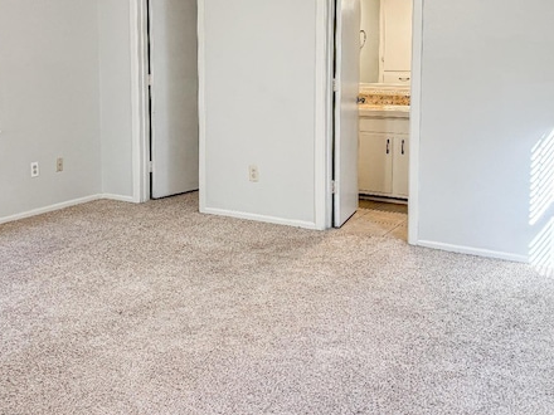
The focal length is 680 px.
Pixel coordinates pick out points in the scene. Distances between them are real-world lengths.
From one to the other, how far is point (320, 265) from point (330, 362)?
4.34ft

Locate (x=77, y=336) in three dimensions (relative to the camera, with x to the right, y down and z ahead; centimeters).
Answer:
(-88, 57, 300)

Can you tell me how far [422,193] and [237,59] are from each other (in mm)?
1711

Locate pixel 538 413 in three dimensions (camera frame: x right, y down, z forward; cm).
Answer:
(90, 71, 239)

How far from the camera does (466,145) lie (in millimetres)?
4214

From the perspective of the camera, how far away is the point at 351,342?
296cm

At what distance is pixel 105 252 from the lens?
14.1ft

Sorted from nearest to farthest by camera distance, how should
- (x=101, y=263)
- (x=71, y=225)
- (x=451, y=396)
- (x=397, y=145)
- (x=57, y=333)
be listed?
(x=451, y=396)
(x=57, y=333)
(x=101, y=263)
(x=71, y=225)
(x=397, y=145)

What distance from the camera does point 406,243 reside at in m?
4.54

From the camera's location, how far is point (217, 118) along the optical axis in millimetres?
5202

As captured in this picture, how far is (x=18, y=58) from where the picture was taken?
16.2ft

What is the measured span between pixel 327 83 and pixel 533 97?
1.40 m

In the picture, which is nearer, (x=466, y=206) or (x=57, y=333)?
(x=57, y=333)

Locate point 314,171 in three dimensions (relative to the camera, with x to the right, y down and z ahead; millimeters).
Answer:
(268, -260, 4870)

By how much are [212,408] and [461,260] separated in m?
2.27

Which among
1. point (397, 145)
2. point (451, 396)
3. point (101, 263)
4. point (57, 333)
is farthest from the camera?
point (397, 145)

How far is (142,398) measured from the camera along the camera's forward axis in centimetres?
247

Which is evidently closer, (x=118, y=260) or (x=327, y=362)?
(x=327, y=362)

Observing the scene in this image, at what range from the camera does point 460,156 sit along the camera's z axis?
4.25 metres

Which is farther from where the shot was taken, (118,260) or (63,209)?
(63,209)

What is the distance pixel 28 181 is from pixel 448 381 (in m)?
3.72

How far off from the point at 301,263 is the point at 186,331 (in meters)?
1.19

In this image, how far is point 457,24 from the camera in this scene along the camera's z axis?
13.5 ft
